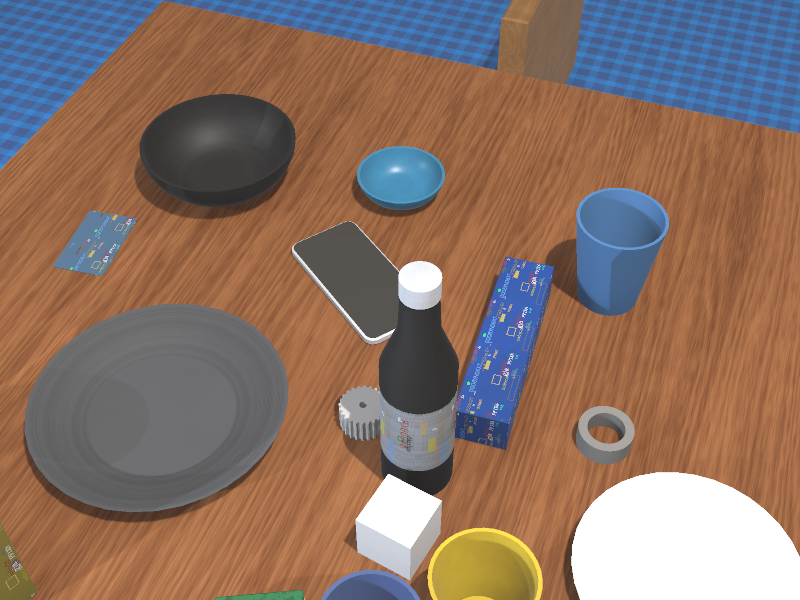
<question>Distance of point (463, 438) from the lens?</question>
<answer>The depth is 904 mm.</answer>
<question>what depth is the cup at (611, 266) at</question>
<answer>About 944 mm.</answer>
<question>The bottle at (418, 385) is how far from the camera?</question>
<answer>Somewhere near 761 mm.</answer>
<question>Does the plate at (156, 407) or point (467, 552) sit farther from the camera?</question>
<answer>The plate at (156, 407) is deeper.</answer>
<question>Q: distance between the plate at (156, 407) and the bottle at (418, 385)?</question>
<answer>The distance is about 282 mm.</answer>
